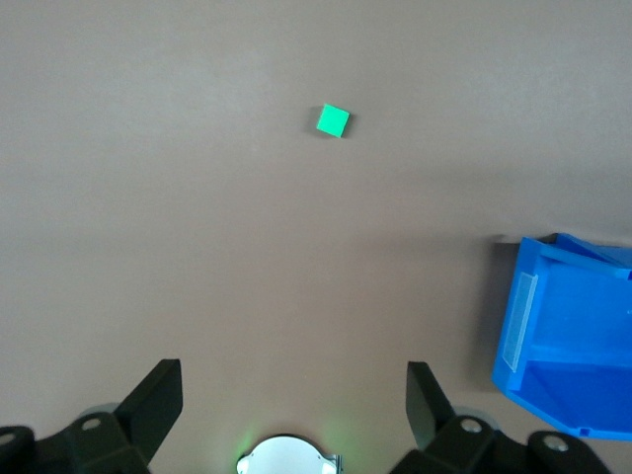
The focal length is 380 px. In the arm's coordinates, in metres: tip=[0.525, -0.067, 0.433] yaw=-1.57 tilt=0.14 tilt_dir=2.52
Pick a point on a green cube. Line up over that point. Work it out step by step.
Green cube: pixel (332, 122)
Where the gripper would land: (335, 225)
Gap right in the image ≈ -0.002 m
Gap up in the image ≈ 0.149 m
Image right, in the arm's axes = (cos(yaw), sin(yaw)) = (cos(-1.57), sin(-1.57)) = (0.001, -1.000)
Image up, in the arm's axes = (-sin(yaw), cos(yaw)) = (1.000, 0.001)
Move = gap right × image right + gap up × image up = -0.002 × (0.001, -1.000) + 0.149 × (1.000, 0.001) = (0.149, 0.002) m
Target = tip + move = (0.525, -0.067) + (0.149, 0.002) = (0.674, -0.065) m
Length of the move = √(0.149² + 0.002²) = 0.149 m
Lined up already (within 0.02 m)? 0.149 ≥ 0.02, so no
